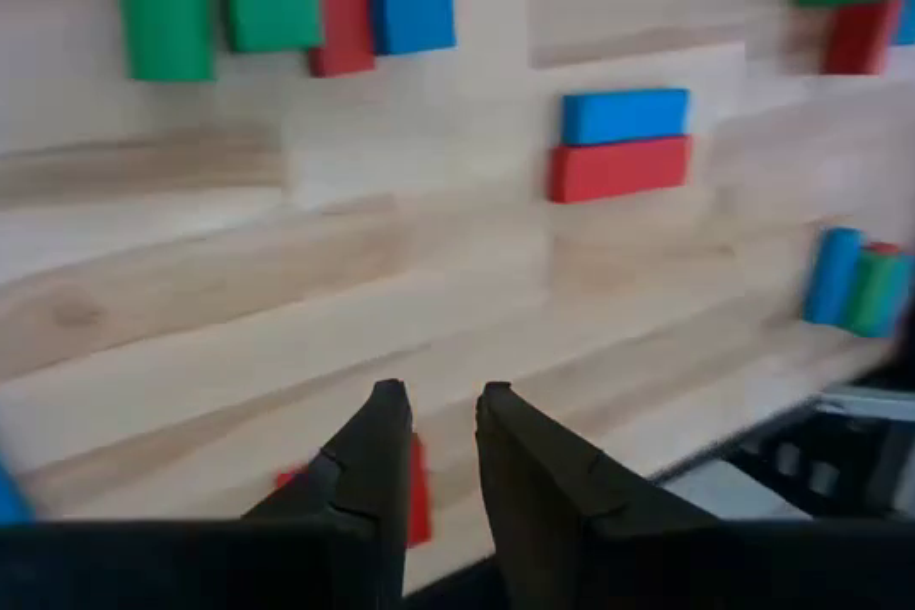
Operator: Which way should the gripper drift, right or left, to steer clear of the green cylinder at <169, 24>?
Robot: right
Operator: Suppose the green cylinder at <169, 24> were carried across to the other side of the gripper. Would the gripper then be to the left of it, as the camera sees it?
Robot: yes
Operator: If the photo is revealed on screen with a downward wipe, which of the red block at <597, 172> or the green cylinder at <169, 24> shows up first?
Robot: the green cylinder
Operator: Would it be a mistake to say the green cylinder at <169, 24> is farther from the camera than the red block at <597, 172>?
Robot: yes
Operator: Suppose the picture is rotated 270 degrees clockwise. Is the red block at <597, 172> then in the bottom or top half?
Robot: top
